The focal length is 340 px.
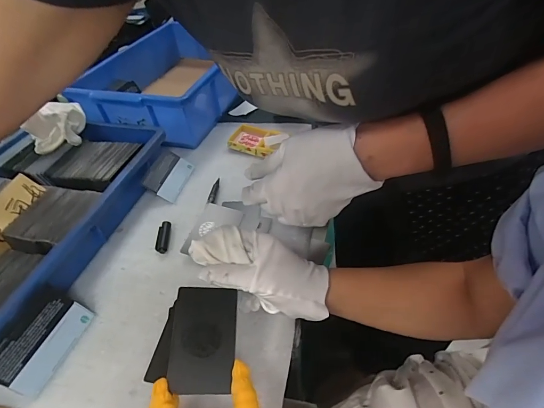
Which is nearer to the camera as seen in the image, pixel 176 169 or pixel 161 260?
pixel 161 260

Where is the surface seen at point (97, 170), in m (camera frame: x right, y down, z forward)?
(-0.236, -0.045, 0.460)

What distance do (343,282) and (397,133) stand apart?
6.17 inches

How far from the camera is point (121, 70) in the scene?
0.740 metres

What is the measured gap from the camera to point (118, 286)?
1.292 ft

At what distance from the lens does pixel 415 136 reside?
0.272 m

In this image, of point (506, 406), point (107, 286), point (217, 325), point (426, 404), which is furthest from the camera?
point (107, 286)

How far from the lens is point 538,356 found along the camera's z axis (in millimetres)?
222

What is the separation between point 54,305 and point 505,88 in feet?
1.454

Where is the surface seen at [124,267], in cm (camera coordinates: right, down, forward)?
(-18.0, 7.7, 41.2)

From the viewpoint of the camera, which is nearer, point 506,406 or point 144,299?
point 506,406

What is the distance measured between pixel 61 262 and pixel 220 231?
187 mm

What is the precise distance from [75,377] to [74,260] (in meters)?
0.126

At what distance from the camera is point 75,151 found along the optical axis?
1.639 feet

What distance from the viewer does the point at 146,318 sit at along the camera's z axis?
1.204ft

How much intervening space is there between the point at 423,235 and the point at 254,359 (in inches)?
11.12

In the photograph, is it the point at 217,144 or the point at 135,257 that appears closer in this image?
the point at 135,257

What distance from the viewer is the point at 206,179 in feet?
1.699

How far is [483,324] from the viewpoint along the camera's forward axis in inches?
13.75

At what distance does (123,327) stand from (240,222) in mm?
182

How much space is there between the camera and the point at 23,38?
284 mm

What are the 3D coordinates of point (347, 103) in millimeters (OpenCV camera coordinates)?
(55, -73, 246)

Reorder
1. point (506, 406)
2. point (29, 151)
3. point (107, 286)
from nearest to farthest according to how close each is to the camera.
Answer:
1. point (506, 406)
2. point (107, 286)
3. point (29, 151)
